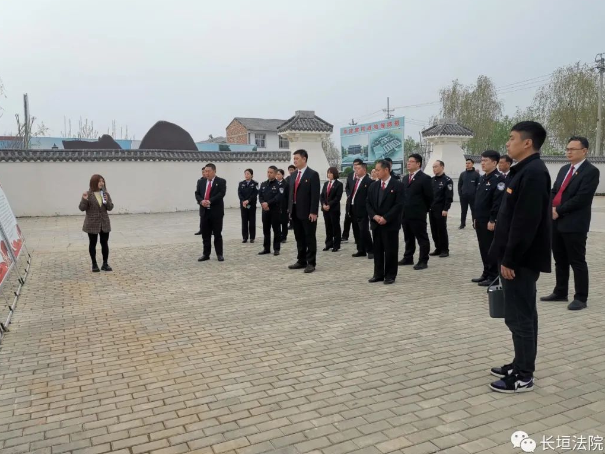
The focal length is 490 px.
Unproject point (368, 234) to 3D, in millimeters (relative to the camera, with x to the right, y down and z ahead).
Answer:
(1105, 120, 8331)

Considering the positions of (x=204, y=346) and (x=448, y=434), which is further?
(x=204, y=346)

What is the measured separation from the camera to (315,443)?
267cm

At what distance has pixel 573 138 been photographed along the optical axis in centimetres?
521

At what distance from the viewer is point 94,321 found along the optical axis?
5.10 metres

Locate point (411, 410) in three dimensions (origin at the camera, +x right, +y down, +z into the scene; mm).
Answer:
(673, 1127, 3029)

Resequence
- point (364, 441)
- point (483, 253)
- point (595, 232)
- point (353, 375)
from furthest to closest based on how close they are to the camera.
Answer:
1. point (595, 232)
2. point (483, 253)
3. point (353, 375)
4. point (364, 441)

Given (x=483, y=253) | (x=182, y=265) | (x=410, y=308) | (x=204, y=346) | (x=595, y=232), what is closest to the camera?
(x=204, y=346)

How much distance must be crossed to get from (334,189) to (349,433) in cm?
662

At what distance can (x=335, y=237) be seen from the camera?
9.24 meters

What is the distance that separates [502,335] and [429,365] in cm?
102

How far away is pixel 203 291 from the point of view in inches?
248

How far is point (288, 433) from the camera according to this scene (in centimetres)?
279

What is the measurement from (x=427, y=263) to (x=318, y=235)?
402 cm

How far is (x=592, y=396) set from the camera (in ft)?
10.4

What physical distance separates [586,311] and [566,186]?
1.33 meters

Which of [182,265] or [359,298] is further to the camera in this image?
[182,265]

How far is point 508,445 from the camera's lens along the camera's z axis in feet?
8.57

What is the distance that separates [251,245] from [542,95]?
29056 millimetres

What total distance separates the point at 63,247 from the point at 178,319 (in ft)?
20.2

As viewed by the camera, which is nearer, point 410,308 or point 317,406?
point 317,406

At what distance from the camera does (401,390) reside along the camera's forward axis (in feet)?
10.9

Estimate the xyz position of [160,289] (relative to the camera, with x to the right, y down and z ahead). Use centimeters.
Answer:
(-185, 81, 643)
